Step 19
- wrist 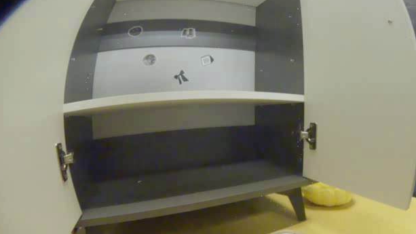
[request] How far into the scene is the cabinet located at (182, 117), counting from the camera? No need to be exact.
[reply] About 648 mm.
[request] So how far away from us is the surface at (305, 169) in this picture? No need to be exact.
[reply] About 429 mm.
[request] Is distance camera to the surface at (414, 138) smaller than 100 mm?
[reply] No.
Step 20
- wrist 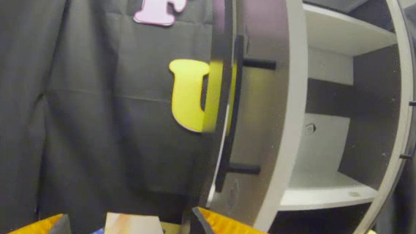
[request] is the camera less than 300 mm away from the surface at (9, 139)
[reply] No.
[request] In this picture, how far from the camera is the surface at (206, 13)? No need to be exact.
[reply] About 993 mm.
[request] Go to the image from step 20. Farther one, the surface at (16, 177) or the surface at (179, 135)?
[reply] The surface at (179, 135).
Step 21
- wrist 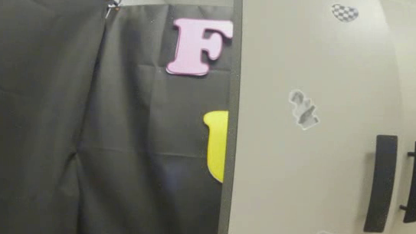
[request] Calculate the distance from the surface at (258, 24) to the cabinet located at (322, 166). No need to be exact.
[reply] About 272 mm.
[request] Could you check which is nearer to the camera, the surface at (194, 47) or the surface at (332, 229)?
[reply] The surface at (332, 229).
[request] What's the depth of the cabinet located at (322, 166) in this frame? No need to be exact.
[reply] About 317 mm.
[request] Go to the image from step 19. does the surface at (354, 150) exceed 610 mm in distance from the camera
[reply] No.
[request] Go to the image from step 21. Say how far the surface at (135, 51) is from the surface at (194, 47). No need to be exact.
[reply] About 266 mm.
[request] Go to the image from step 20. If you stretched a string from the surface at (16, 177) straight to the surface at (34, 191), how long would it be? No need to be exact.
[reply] About 137 mm.
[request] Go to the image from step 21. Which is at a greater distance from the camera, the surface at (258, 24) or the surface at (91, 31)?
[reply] The surface at (91, 31).
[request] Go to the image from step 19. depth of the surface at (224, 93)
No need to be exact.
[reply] About 395 mm.
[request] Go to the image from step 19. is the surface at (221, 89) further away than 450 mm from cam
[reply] Yes.
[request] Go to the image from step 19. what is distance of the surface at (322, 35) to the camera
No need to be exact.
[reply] About 398 mm.
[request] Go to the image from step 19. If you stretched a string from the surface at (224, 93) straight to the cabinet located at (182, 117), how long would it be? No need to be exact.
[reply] About 278 mm.
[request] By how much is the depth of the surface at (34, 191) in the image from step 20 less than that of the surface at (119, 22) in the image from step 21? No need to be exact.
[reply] 362 mm.
